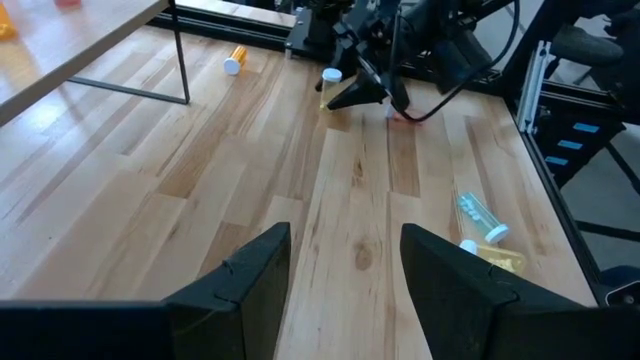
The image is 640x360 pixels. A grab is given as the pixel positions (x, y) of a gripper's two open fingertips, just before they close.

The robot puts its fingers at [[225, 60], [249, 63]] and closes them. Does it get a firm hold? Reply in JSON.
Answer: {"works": true}

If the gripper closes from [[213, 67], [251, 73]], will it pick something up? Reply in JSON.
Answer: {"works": true}

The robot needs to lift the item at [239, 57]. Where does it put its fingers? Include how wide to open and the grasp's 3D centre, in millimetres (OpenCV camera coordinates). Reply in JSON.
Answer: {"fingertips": [[220, 61], [252, 66]], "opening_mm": 54, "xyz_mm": [-145, -202, 547]}

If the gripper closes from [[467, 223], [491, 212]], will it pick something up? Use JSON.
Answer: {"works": true}

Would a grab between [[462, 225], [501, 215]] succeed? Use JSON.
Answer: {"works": true}

